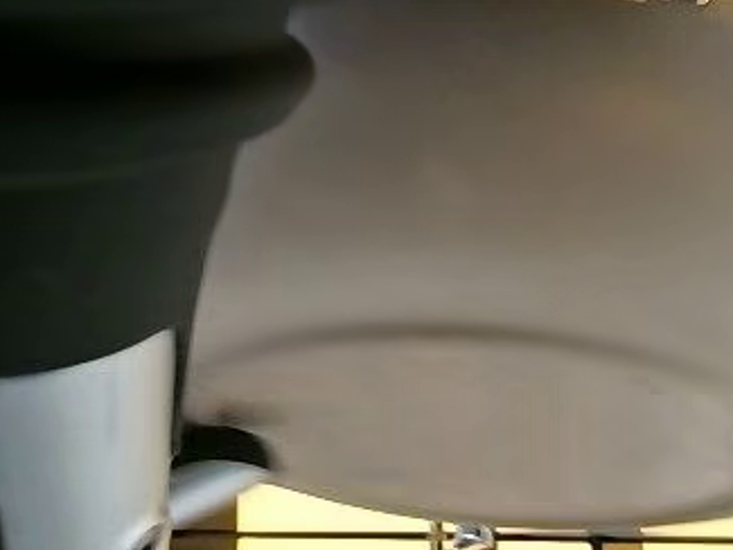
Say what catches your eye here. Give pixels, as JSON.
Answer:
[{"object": "plate", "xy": [596, 285]}]

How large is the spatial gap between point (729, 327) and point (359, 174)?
71mm

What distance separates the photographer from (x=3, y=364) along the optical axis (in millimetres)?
74

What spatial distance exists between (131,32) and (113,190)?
1.4 centimetres

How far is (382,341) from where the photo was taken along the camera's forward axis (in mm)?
142

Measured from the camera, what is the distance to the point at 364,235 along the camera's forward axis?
0.12 meters

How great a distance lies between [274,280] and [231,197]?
0.02m

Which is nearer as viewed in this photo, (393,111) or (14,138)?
(14,138)

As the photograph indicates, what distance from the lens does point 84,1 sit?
0.172 ft

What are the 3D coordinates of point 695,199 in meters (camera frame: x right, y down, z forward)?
(0.054, -0.012, 0.110)

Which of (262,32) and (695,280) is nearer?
(262,32)

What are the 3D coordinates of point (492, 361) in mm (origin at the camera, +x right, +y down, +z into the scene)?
(26, 18, 144)

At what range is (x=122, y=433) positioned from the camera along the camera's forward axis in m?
0.09

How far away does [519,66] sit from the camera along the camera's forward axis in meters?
0.11

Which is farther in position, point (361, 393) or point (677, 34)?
point (361, 393)

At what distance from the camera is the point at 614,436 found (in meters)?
0.17

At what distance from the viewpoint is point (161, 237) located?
71mm

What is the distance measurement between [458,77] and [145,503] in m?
0.08
